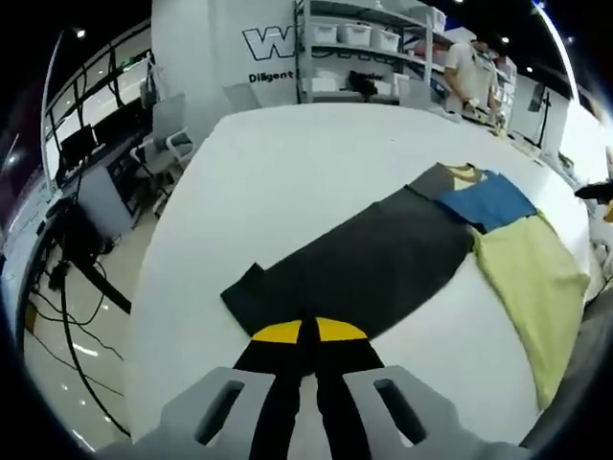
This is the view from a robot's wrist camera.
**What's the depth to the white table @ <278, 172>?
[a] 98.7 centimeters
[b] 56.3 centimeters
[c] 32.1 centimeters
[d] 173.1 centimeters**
[c]

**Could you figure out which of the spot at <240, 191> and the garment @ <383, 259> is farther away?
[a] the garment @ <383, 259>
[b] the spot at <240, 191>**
[b]

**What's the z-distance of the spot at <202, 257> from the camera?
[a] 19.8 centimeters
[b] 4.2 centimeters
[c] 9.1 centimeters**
[a]

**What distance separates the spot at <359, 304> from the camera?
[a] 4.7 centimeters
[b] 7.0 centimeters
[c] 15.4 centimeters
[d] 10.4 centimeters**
[c]

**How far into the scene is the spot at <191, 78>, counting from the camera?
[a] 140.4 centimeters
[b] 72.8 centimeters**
[a]

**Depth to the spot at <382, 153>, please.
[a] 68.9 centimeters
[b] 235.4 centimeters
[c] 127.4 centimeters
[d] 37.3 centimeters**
[d]

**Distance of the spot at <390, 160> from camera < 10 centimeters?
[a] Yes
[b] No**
[b]

